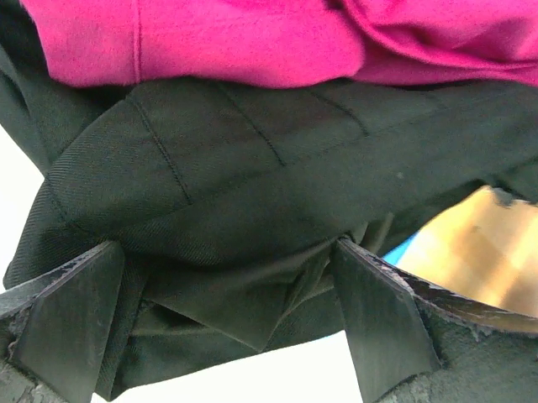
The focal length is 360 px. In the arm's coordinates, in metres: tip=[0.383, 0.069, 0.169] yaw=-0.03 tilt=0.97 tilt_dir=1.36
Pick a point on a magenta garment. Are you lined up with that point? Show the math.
Magenta garment: at (273, 44)
Where the gripper would land if lowered straight down: (225, 248)
Offset right in the image ≈ 0.022 m
Offset up in the image ≈ 0.089 m
Image right, in the arm's axes = (cos(yaw), sin(yaw)) = (cos(-0.03), sin(-0.03)) = (1.000, -0.030)
Image up, in the arm's axes = (-sin(yaw), cos(yaw)) = (0.030, 1.000)
Move = offset right · image right + offset up · image up = 0.022 · (1.000, -0.030) + 0.089 · (0.030, 1.000) = (0.025, 0.088) m
Target = tip + move = (0.383, 0.069) + (0.025, 0.088) = (0.408, 0.157) m
Length of the move = √(0.025² + 0.088²) = 0.091 m
Lined up (within 0.02 m)? 0.091 ≥ 0.02, so no
